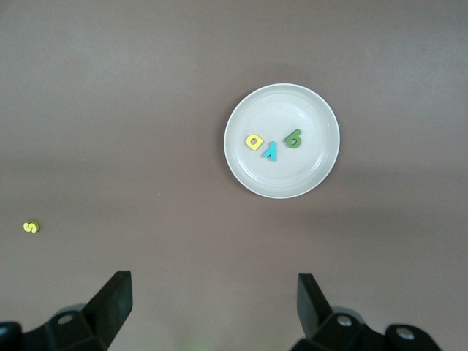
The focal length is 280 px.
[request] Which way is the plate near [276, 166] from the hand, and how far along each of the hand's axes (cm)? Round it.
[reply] right 9 cm, up 4 cm, forward 35 cm
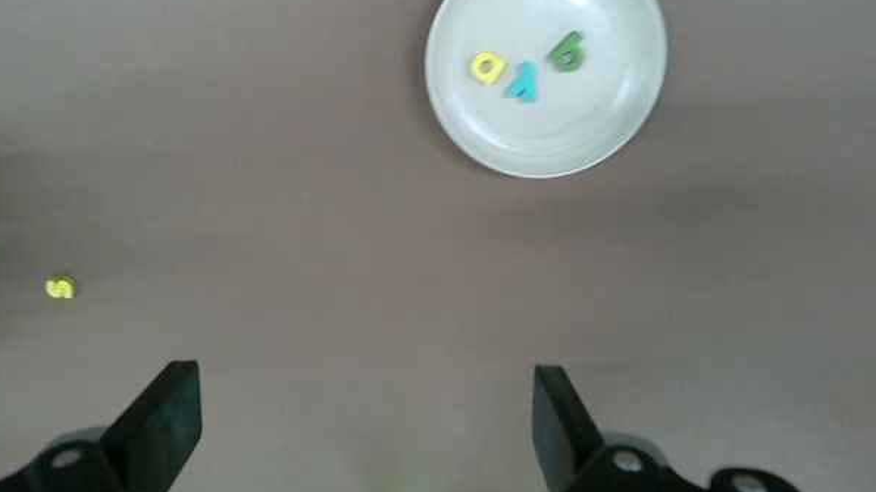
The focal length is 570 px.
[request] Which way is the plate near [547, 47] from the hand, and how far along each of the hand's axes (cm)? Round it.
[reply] right 13 cm, up 13 cm, forward 34 cm
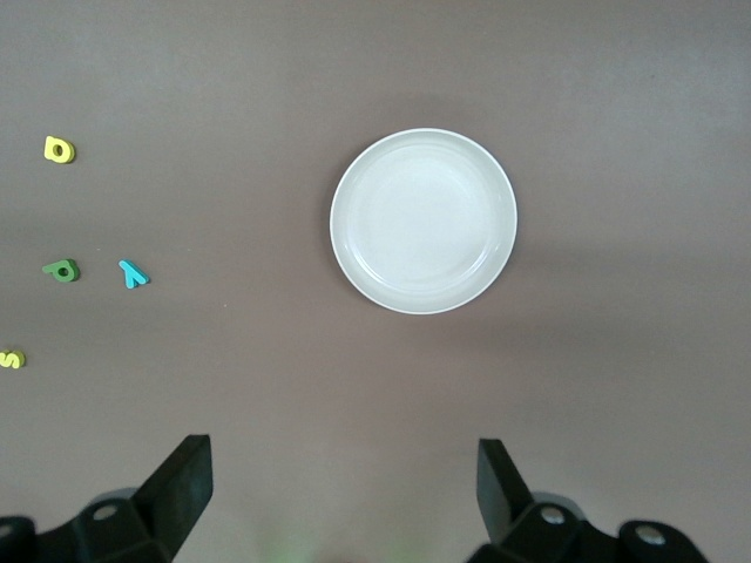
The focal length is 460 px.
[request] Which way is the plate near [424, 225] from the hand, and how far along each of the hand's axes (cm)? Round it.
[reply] right 6 cm, up 8 cm, forward 35 cm
